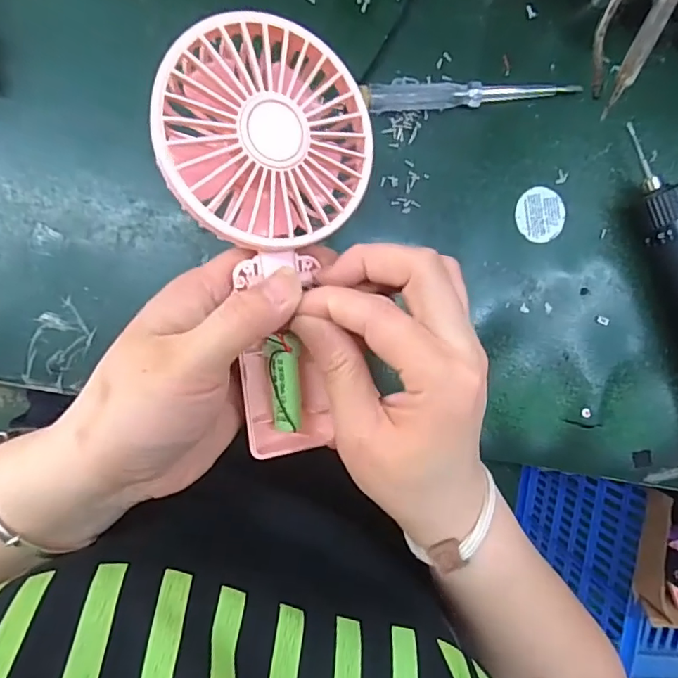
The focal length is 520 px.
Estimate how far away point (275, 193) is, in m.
0.217
